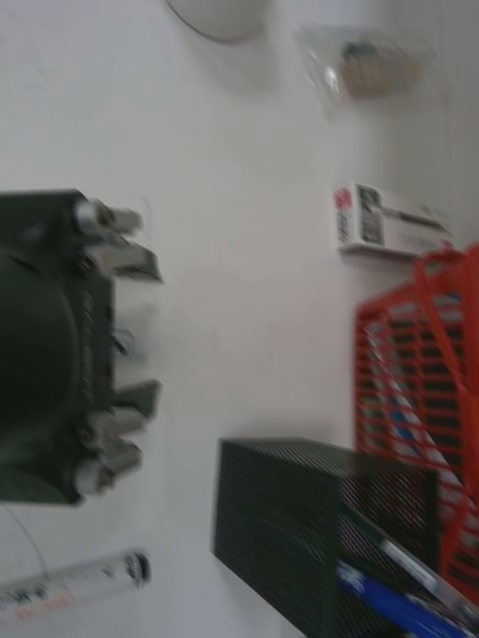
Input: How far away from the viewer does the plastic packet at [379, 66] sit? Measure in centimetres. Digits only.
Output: 37.9
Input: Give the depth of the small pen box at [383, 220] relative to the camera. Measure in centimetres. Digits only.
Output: 33.7
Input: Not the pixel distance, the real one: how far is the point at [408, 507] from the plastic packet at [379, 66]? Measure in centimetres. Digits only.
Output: 38.9
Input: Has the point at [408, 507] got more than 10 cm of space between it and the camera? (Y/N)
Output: Y
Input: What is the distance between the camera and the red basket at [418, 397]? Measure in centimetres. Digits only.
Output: 26.0
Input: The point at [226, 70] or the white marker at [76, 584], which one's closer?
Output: white marker at [76, 584]
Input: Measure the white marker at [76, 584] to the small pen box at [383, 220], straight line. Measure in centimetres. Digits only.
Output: 33.2
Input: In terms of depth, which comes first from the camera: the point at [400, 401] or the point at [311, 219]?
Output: point at [400, 401]
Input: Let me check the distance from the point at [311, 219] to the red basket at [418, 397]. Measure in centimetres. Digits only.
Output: 16.2
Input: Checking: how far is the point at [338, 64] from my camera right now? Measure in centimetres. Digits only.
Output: 35.7
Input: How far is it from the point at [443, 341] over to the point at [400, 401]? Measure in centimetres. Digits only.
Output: 6.7
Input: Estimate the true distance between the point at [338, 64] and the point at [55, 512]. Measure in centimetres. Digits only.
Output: 41.4
